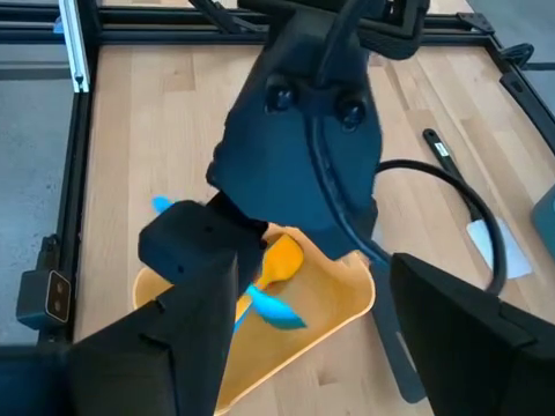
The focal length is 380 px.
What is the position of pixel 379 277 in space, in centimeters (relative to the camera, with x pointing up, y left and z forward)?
(-8.2, -12.1, 44.0)

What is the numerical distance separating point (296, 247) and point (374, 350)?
0.139 meters

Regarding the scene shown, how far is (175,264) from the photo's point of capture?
190mm

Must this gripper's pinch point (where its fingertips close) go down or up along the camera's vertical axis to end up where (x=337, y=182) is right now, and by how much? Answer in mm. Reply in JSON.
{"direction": "up", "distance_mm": 29}

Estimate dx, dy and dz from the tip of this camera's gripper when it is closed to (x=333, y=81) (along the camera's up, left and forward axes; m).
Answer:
(0.063, -0.008, 0.025)

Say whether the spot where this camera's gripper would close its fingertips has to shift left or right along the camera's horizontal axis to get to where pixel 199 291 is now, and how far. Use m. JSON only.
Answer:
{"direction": "left", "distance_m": 0.029}

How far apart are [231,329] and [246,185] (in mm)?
87

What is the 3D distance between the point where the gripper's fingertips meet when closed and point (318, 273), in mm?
337

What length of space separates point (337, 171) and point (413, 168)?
42.6 centimetres

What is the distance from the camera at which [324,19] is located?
137mm

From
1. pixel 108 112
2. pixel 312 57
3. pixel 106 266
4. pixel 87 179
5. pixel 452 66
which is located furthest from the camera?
pixel 452 66

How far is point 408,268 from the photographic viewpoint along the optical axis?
0.308 feet

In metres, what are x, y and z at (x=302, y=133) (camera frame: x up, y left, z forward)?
(0.029, -0.010, 0.147)

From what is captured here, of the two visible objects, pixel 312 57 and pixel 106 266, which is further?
pixel 106 266

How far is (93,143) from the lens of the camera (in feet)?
1.637

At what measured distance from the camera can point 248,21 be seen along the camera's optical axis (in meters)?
0.647

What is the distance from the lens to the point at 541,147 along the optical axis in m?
0.607

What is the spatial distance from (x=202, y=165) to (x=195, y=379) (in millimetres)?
448

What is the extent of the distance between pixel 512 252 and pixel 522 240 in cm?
3.0

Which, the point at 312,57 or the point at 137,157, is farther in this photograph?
the point at 137,157

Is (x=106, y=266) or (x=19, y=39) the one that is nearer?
(x=106, y=266)

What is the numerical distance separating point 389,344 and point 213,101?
1.345 ft

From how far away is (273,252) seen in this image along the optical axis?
41.1 centimetres

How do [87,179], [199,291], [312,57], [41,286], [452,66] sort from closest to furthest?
[199,291]
[312,57]
[41,286]
[87,179]
[452,66]

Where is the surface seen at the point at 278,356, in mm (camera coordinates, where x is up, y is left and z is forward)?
(-150, -1, 380)

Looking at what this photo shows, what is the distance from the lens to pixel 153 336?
61 mm

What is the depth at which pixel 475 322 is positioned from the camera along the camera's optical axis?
67 mm
